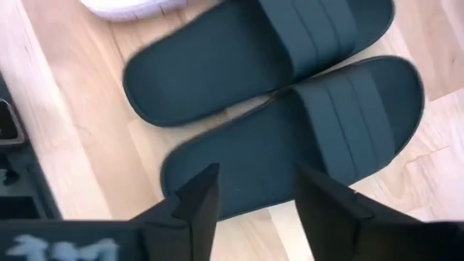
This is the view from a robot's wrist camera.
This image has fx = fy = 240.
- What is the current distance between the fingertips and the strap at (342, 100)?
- About 10.6 cm.
